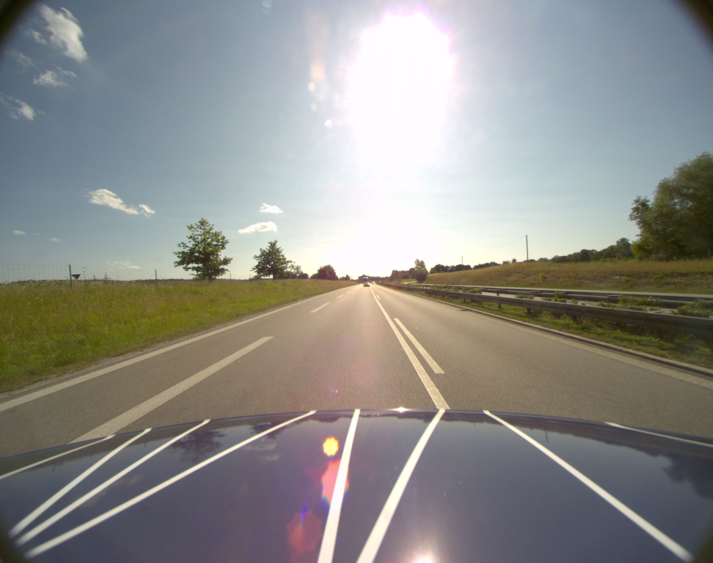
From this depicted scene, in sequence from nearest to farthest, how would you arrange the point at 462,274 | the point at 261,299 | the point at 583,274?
the point at 261,299
the point at 583,274
the point at 462,274

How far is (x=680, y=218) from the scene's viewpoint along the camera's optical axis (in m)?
29.2

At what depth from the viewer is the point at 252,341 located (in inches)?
292

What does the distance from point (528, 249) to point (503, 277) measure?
9.39 metres

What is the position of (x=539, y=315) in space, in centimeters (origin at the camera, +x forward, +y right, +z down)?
(895, 647, 111)

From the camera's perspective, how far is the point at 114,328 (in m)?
9.46

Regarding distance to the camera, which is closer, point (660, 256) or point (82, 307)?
point (82, 307)

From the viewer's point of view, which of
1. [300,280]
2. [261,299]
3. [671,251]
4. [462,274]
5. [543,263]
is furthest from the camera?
[462,274]

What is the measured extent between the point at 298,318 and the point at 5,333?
28.3ft

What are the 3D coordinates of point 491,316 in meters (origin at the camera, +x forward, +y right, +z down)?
(10.16, 5.42, 1.32)

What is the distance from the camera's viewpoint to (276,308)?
17376 millimetres

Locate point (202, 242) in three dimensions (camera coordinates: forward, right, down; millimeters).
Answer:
(25154, -15595, -4251)

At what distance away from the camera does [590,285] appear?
26921mm

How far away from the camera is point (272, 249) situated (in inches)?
1886

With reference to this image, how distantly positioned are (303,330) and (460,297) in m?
9.91

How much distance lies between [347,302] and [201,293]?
34.9 ft

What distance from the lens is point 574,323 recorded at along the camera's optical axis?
7.62 meters

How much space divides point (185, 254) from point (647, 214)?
183ft

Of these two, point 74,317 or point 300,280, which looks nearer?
point 74,317

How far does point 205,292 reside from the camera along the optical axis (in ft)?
60.7

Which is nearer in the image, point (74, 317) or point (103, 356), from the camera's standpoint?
point (103, 356)

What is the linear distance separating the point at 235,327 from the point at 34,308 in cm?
670

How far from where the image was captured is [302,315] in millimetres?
12923
